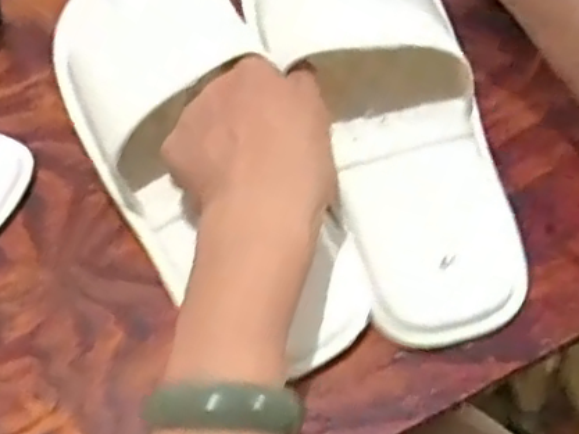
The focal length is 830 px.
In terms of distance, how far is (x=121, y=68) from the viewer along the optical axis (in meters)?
0.46

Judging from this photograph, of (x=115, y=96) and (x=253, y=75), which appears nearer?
(x=253, y=75)

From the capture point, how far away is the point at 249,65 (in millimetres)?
405

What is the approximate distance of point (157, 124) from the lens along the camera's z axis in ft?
1.50

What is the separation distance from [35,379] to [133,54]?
0.584ft

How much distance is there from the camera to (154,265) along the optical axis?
0.44 metres

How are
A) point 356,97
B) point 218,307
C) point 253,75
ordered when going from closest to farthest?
point 218,307
point 253,75
point 356,97

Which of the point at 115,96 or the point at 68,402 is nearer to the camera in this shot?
the point at 68,402

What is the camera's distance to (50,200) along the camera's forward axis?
0.47 meters

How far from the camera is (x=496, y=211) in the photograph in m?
0.44

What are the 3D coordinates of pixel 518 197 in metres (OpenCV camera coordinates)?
(0.128, -0.011, 0.459)

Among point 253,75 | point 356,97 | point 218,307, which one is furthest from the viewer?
point 356,97

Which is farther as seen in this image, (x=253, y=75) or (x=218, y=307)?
(x=253, y=75)

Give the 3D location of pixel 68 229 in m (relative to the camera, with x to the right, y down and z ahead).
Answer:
(-0.119, 0.007, 0.462)

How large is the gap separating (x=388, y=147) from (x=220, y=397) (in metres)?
0.18

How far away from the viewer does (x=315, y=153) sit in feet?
1.26

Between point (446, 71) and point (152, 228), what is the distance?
0.17 m

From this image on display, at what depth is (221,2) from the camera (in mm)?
478

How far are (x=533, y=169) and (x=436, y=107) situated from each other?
7.0 centimetres

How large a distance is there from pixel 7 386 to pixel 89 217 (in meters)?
0.10

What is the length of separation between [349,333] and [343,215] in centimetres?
6.2

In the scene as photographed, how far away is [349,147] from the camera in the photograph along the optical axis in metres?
0.44

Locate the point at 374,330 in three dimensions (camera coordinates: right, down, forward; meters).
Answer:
(0.042, 0.056, 0.410)
